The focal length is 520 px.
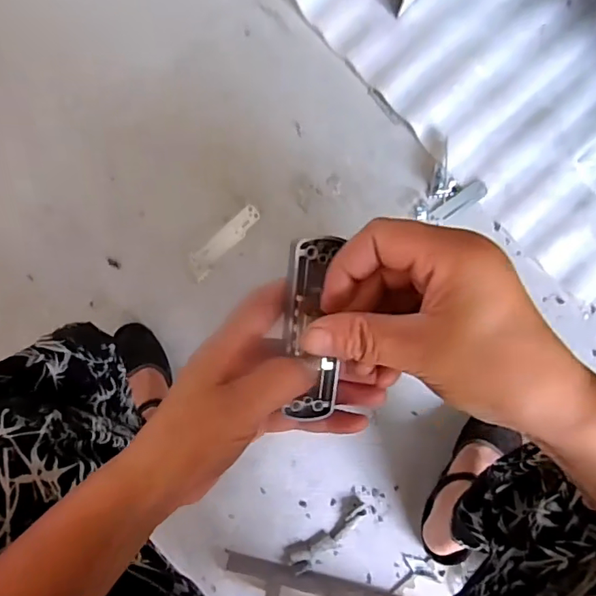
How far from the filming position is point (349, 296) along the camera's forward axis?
26.5 cm

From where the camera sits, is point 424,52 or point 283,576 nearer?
point 283,576

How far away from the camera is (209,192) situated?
2.784 feet

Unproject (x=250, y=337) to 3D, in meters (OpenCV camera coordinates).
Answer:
(-0.026, 0.022, 0.269)

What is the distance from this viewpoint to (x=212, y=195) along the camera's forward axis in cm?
84.6

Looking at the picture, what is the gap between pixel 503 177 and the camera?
870 millimetres

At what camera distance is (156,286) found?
0.80m

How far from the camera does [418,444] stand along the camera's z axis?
30.53 inches

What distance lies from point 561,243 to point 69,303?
767mm

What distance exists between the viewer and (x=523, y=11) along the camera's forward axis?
926 millimetres

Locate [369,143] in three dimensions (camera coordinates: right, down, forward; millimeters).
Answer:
(105, -225, 871)

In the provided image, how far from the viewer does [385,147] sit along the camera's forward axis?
34.34 inches

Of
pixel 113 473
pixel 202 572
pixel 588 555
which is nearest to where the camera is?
pixel 113 473

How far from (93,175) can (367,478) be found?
0.63m

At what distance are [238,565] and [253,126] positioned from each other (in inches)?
26.75

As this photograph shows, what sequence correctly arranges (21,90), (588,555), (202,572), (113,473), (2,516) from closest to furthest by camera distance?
(113,473), (2,516), (588,555), (202,572), (21,90)

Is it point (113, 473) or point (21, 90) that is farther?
point (21, 90)

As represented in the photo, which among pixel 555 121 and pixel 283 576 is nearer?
pixel 283 576

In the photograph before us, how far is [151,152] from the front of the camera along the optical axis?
86.4 centimetres

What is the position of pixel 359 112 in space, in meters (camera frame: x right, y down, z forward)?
(0.088, -0.272, 0.876)

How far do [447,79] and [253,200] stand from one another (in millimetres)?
353

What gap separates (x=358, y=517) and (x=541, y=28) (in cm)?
80.7

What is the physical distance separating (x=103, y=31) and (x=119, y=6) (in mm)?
47
